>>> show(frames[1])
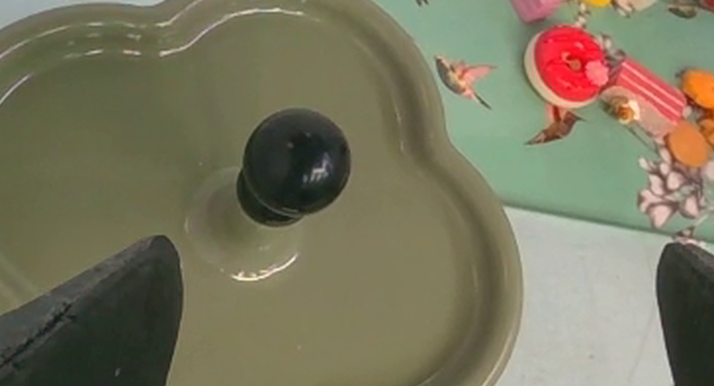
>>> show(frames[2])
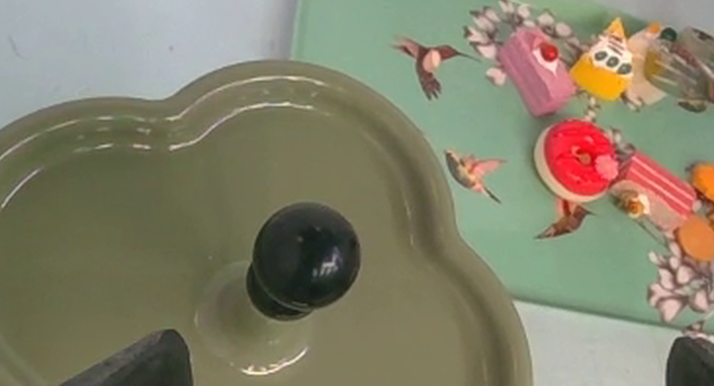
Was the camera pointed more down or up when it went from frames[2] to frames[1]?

down

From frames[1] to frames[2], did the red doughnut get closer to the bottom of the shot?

yes

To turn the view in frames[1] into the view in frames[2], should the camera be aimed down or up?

up

